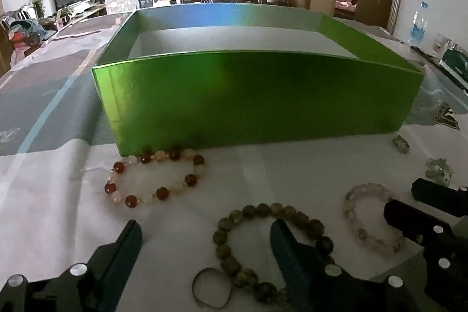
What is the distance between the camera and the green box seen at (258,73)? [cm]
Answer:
12.6 cm
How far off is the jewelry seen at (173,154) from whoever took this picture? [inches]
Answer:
6.2 in
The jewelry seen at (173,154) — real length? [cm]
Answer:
6.8 cm
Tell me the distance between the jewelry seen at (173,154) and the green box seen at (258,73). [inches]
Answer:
3.0 in
